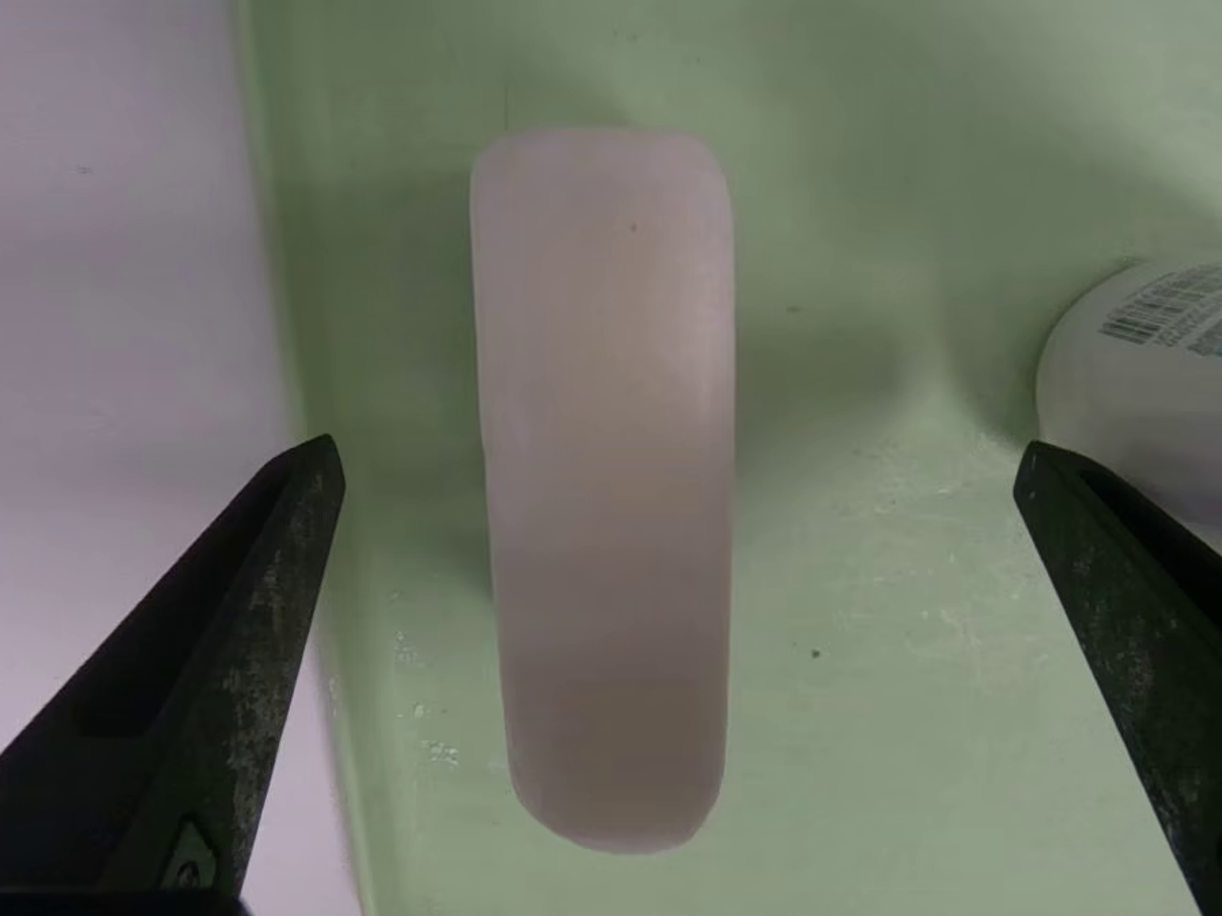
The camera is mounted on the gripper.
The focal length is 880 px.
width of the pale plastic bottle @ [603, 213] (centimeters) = 2.8
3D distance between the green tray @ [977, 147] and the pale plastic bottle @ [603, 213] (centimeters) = 8.4
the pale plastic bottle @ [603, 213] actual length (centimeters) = 8.5
